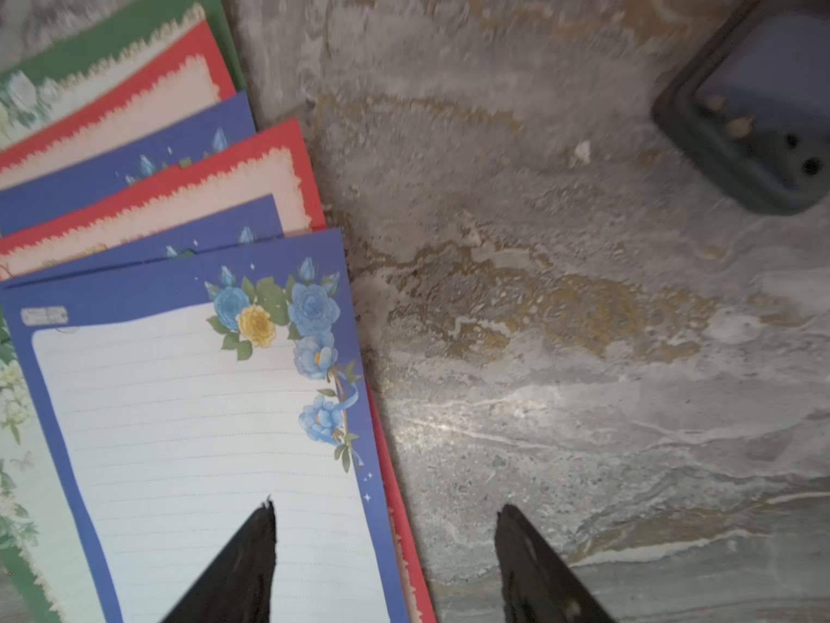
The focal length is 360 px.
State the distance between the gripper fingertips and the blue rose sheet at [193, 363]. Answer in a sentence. The blue rose sheet at [193, 363] sits 11.5 cm from the gripper's fingertips.
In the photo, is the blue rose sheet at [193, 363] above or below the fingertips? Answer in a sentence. In the photo, the blue rose sheet at [193, 363] is above the fingertips.
